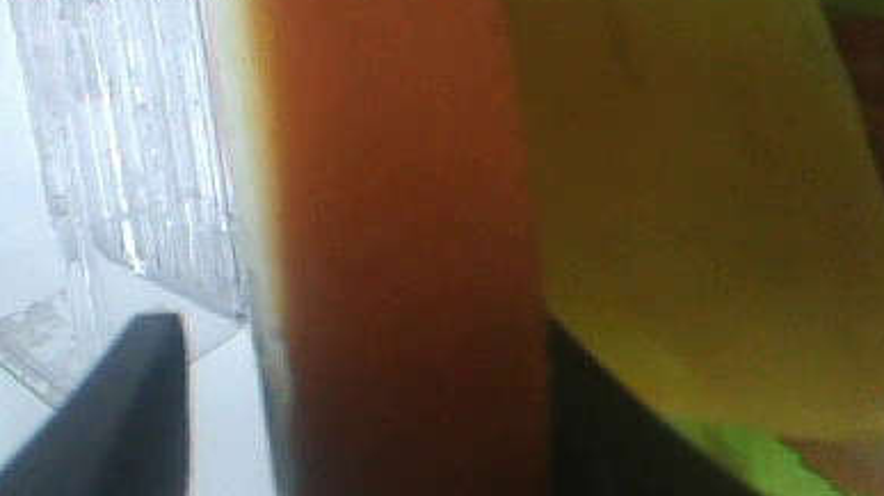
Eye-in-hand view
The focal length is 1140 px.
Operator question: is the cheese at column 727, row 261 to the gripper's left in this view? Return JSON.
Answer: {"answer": false}
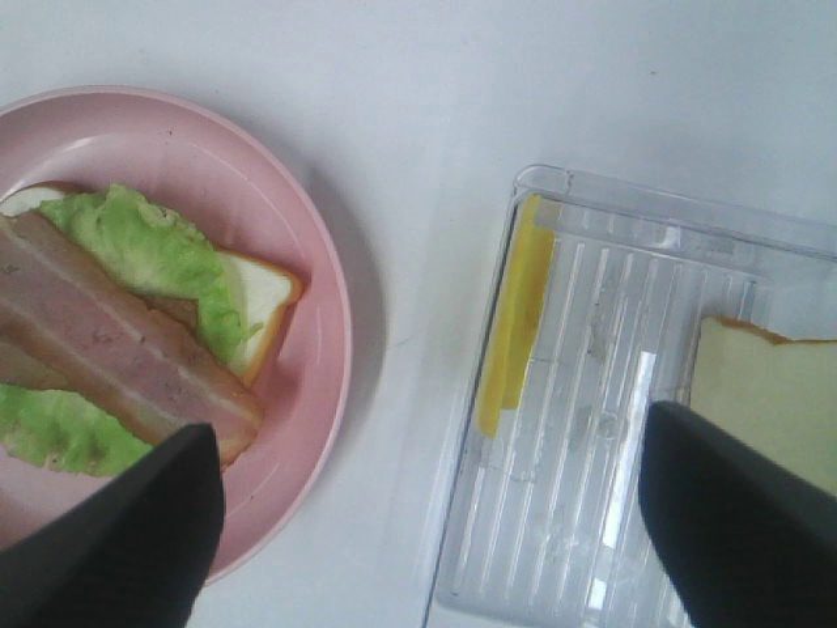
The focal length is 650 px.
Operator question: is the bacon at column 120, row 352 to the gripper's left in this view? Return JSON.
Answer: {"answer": true}
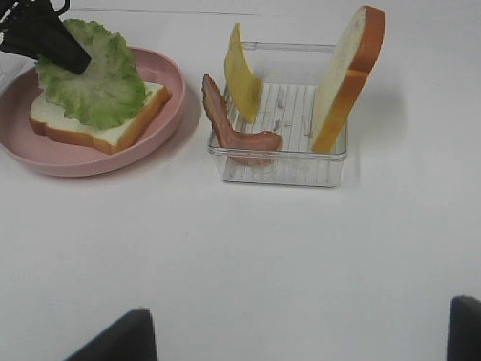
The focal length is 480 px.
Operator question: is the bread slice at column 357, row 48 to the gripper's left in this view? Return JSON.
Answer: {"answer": false}
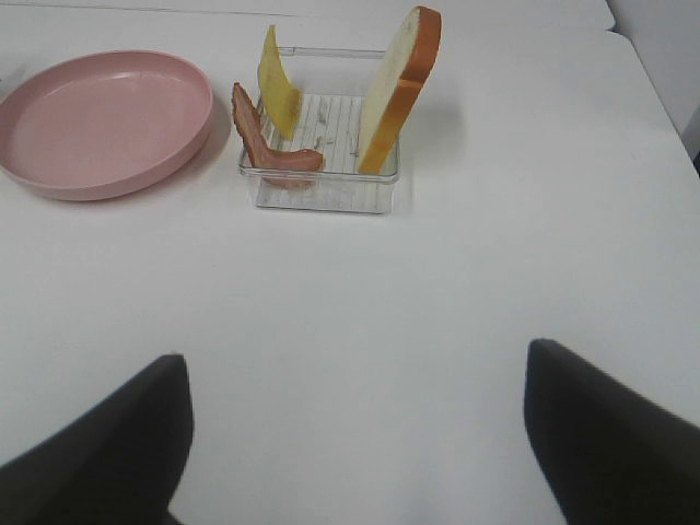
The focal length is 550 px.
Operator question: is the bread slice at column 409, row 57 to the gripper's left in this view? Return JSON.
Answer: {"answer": false}
